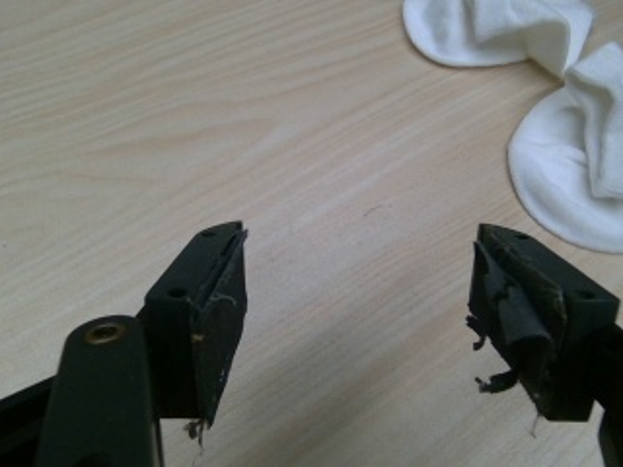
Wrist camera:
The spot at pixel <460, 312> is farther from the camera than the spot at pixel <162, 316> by 6.9 centimeters.
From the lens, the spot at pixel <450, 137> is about 18.1 centimeters away.
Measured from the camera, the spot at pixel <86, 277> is 13.9 centimeters away.
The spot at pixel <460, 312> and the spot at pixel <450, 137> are 8.1 centimeters apart.
